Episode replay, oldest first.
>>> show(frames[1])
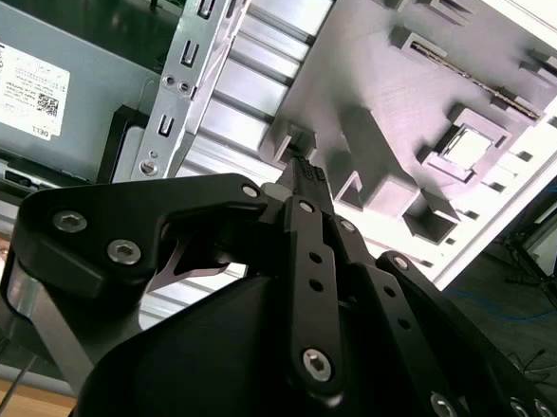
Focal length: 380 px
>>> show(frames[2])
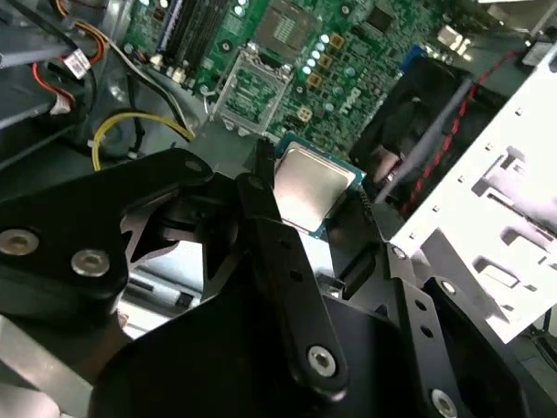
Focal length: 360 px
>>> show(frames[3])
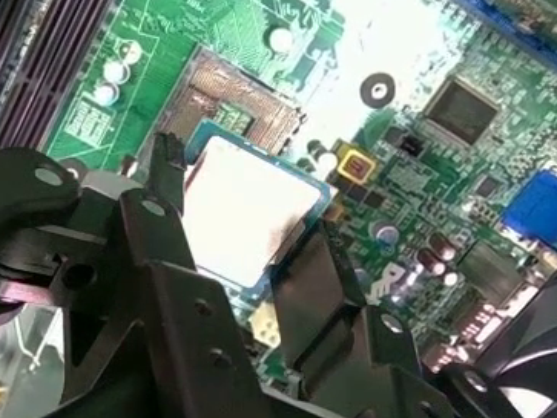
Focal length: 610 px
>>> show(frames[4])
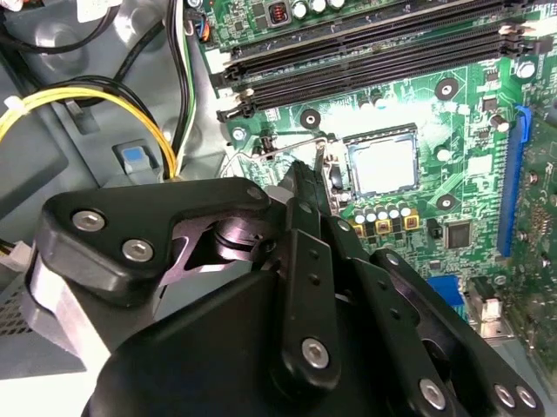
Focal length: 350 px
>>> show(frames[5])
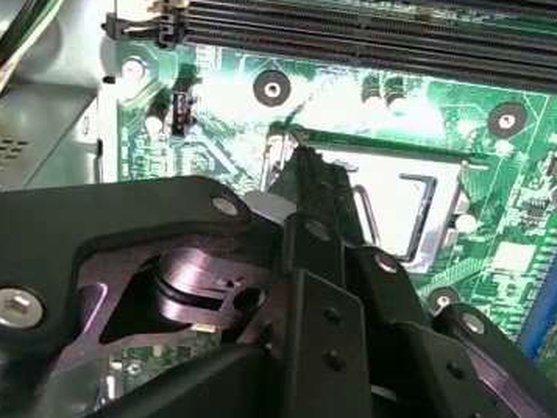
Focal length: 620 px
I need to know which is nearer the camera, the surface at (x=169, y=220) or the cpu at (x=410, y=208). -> Pretty sure it's the surface at (x=169, y=220).
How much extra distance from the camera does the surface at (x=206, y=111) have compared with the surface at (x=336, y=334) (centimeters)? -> It's 11.2 centimetres farther away.
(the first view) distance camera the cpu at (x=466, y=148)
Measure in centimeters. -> Around 35.4 centimetres.
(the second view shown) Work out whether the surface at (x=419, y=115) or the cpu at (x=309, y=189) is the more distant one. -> That would be the surface at (x=419, y=115).
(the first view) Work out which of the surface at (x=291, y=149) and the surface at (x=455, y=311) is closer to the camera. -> Closer: the surface at (x=455, y=311)
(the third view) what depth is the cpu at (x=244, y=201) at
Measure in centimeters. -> I'd estimate 15.6 centimetres.
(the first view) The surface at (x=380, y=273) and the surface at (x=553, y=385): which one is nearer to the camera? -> The surface at (x=380, y=273) is in front.
